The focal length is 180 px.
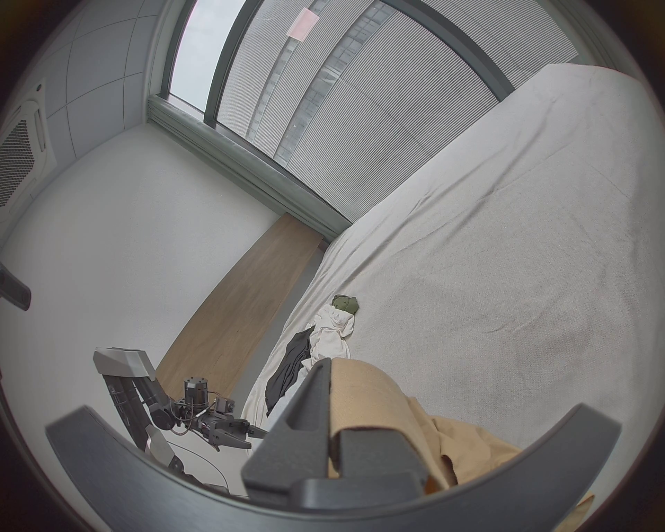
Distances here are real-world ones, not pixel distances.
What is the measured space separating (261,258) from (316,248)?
1.698 ft

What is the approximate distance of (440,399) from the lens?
18.6 cm

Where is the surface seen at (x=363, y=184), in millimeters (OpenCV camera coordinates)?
(231, -608, 1235)

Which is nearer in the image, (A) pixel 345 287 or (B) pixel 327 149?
(A) pixel 345 287

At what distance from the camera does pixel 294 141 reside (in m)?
1.171

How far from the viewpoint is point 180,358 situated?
2.243 ft

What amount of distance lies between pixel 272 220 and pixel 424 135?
128.8 centimetres

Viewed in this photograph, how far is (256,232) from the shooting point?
4.341 ft

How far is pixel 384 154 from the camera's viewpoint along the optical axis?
1.031m

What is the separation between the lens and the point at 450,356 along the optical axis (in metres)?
0.217

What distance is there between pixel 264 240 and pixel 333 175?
703 millimetres

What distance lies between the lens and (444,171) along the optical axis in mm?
577

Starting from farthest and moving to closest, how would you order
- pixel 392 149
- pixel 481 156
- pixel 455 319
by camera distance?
pixel 392 149 → pixel 481 156 → pixel 455 319

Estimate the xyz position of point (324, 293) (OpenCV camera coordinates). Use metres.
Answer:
(-0.038, 0.127, 0.868)

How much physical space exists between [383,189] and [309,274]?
2.715 feet

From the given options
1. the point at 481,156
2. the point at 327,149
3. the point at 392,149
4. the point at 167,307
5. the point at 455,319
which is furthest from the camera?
the point at 327,149

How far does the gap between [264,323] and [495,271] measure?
1062mm

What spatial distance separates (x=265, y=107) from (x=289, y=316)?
1.509m

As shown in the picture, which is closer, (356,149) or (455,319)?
(455,319)

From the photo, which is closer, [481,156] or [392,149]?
[481,156]

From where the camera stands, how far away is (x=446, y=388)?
18.9 centimetres

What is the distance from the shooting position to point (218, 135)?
42.62 inches

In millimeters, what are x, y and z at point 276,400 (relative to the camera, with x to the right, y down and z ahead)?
(-178, 427, 480)
